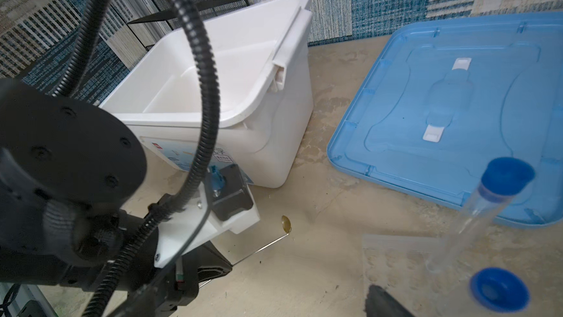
the blue lid at column 499, row 290 range from camera - 9.0 centimeters
left-right and up-down from the gripper axis to the blue lid at column 499, row 290 - right: 10.0 centimeters, up: 0.7 centimeters
